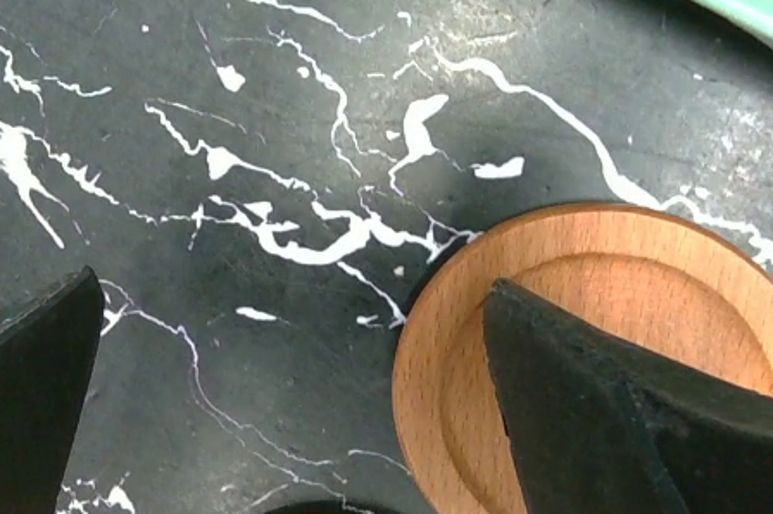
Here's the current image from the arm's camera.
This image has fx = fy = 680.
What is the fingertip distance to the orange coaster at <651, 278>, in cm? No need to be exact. roughly 8 cm
